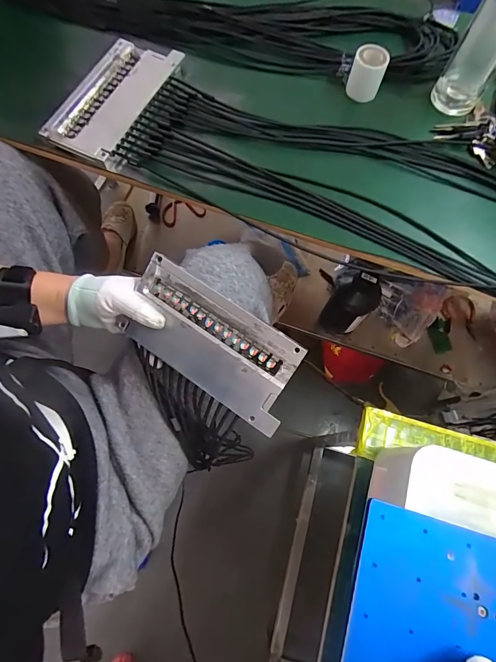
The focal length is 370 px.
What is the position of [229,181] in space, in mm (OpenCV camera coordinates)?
(-25, -200, 488)

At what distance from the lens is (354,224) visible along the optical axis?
1.555 feet

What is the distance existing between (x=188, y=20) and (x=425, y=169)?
418mm

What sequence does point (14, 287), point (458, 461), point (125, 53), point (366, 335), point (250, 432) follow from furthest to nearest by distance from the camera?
point (250, 432) → point (366, 335) → point (125, 53) → point (458, 461) → point (14, 287)

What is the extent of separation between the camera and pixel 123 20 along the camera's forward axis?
56.3 centimetres

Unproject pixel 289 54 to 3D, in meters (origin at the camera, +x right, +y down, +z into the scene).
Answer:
(0.063, -0.420, 0.556)

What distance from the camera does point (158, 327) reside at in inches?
15.75

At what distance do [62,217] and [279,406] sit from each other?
836 mm

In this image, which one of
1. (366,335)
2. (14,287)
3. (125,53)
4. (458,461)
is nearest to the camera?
(14,287)

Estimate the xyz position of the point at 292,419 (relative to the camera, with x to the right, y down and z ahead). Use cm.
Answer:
(14.3, 27.9, 116.0)

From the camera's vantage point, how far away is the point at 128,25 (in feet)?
1.846

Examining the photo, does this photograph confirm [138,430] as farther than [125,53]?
No

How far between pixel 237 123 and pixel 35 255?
342 mm

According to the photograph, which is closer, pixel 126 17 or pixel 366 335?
pixel 126 17

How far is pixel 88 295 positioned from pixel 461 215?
49.1 centimetres

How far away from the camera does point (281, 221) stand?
1.548 ft

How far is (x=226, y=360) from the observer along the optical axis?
1.299 ft

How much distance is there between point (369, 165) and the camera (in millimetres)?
508

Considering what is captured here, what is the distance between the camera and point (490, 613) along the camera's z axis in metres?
0.356

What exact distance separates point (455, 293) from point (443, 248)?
1.818ft

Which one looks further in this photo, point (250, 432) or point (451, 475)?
point (250, 432)

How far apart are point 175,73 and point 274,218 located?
0.924ft

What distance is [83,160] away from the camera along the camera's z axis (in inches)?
19.09
